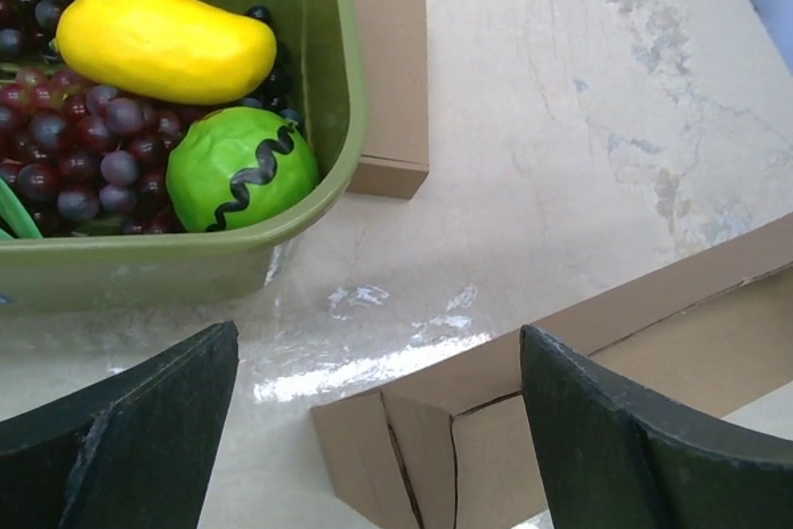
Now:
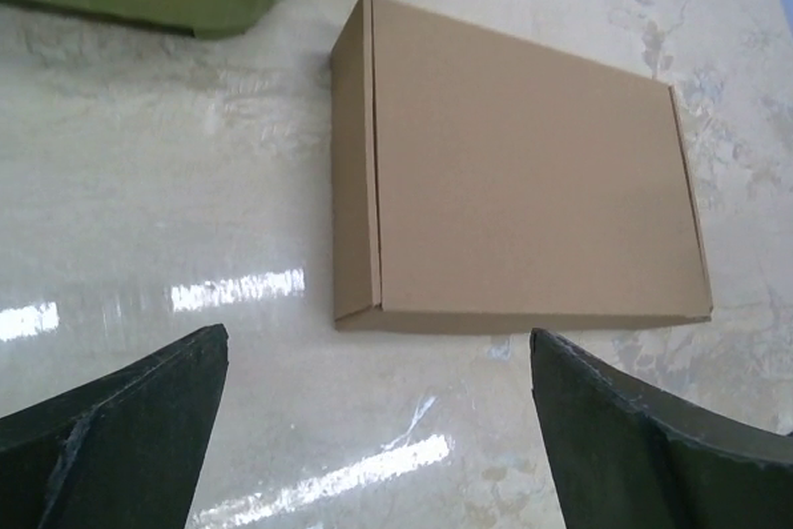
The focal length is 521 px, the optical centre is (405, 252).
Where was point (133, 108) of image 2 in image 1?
hidden
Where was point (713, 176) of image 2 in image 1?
hidden
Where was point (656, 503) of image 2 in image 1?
on the gripper
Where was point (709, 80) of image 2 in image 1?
[735, 215]
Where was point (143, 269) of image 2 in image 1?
hidden
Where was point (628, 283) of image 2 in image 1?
hidden
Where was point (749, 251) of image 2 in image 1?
out of view
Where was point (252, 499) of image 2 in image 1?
out of view
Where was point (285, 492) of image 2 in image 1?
out of view
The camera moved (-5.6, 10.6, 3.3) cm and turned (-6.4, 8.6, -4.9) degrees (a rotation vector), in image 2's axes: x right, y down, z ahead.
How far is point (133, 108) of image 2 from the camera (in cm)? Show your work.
Same point in image 1: hidden, so can't triangulate
Depth by eye ≈ 28.3 cm
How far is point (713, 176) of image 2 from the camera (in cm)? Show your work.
Same point in image 1: hidden, so can't triangulate
Depth by eye ≈ 50.6 cm
